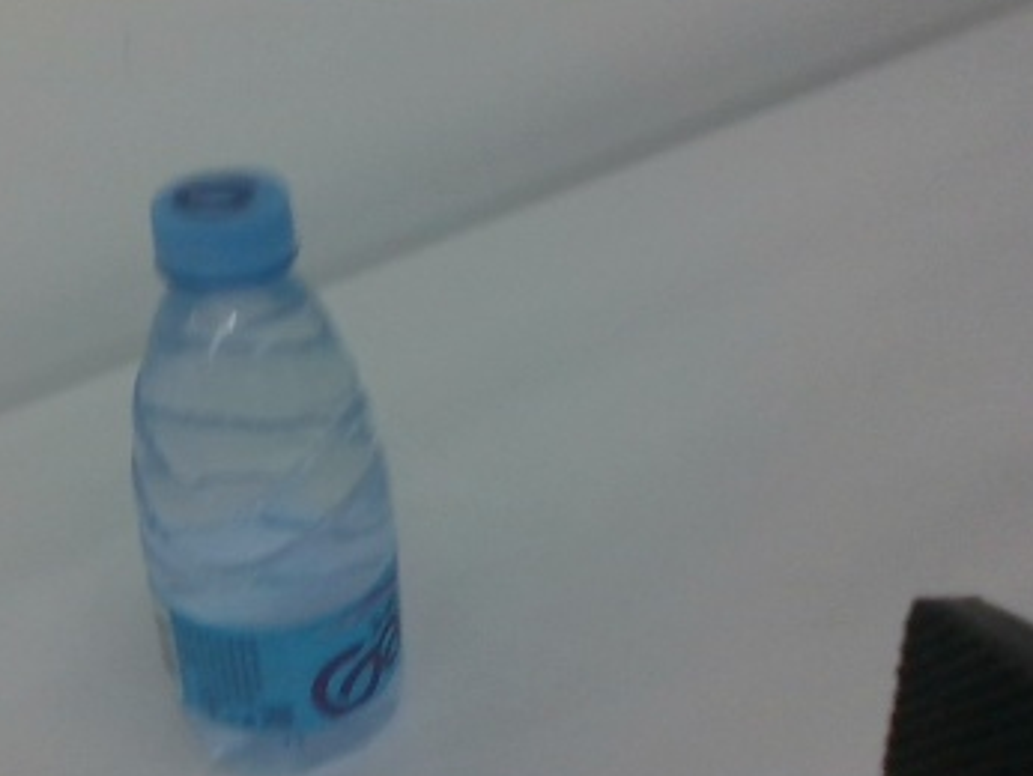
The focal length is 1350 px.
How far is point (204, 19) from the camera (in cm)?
54.7
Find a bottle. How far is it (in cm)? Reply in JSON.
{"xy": [273, 517], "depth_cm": 31.8}
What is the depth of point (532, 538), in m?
0.448
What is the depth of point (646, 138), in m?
0.716
